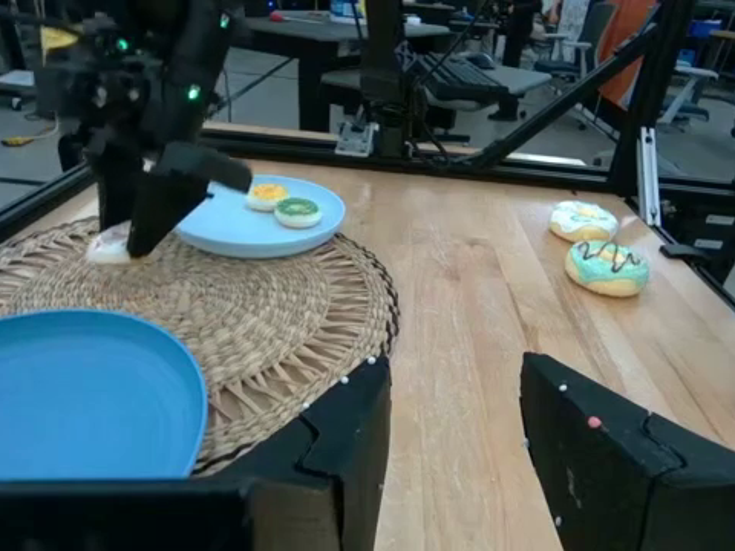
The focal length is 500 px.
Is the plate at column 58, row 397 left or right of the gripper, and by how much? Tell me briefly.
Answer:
215 mm left, roughly.
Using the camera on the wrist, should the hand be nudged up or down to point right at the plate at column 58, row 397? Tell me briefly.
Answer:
Move the hand down.
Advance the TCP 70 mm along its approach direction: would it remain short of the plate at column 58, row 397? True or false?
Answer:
True.
